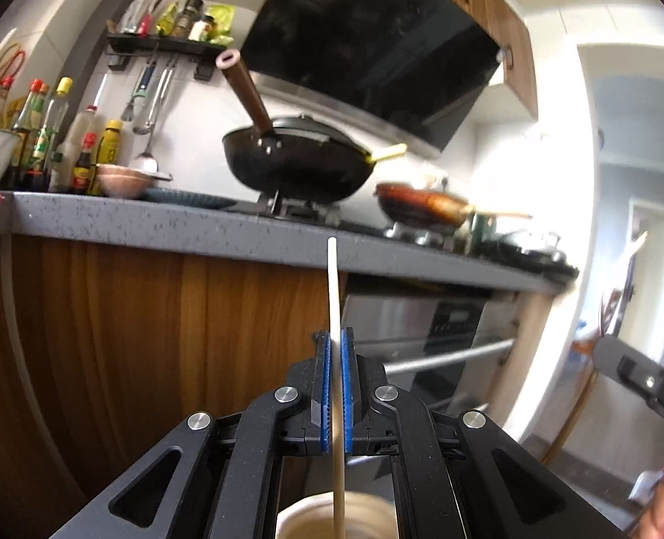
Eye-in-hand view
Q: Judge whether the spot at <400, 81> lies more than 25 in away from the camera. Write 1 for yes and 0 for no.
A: 1
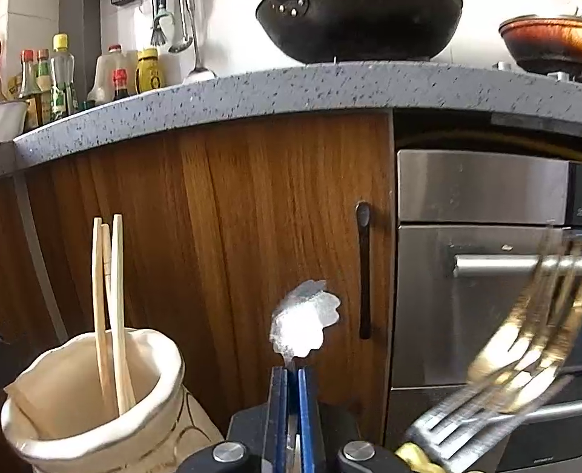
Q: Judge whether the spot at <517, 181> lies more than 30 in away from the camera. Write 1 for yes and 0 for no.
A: 0
